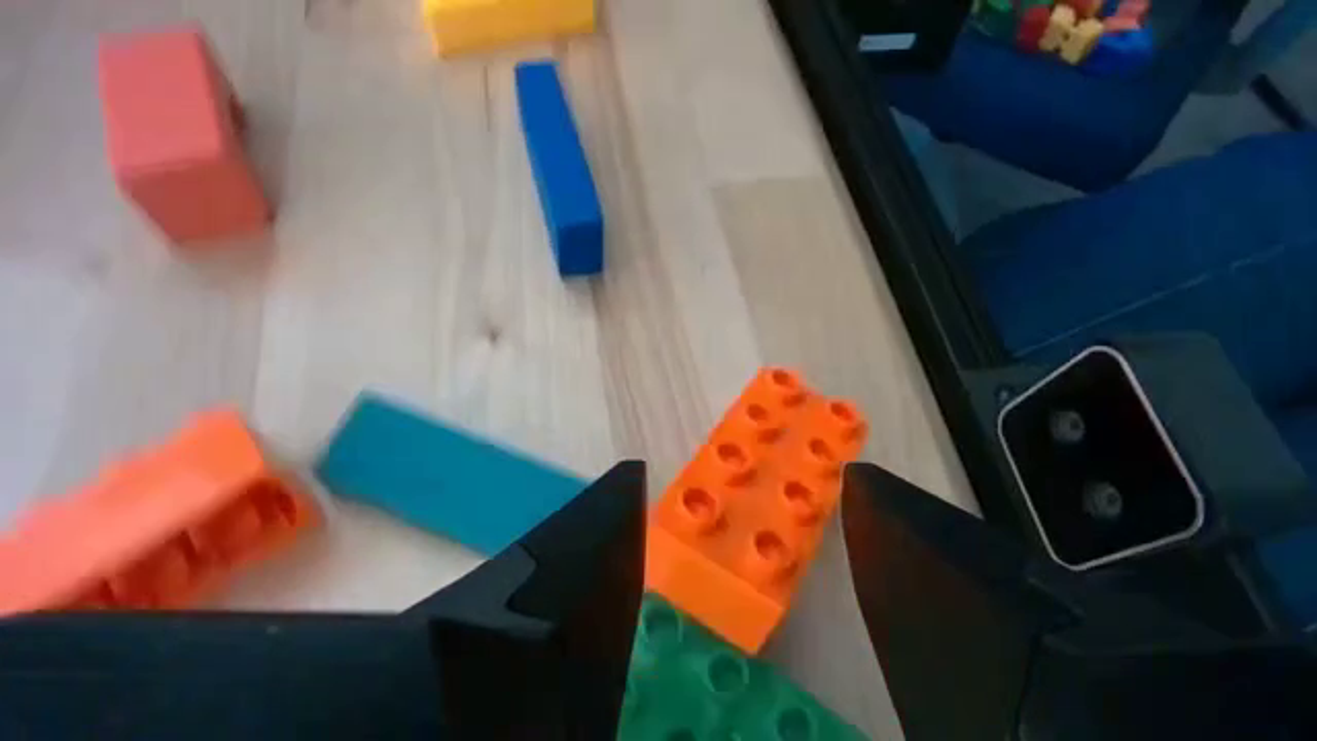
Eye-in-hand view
how far is it the green brick at pixel (708, 690) to the orange studded brick at pixel (762, 484)
Approx. 1.6 inches

Give me the width of the blue bar at pixel (560, 167), please.
Approx. 0.6 inches

What's the distance from my viewpoint to the teal bar at pixel (445, 474)?
Approx. 6.2 inches

Of the two, the black table rail and the orange studded brick at pixel (762, 484), which one is farther back?
The black table rail

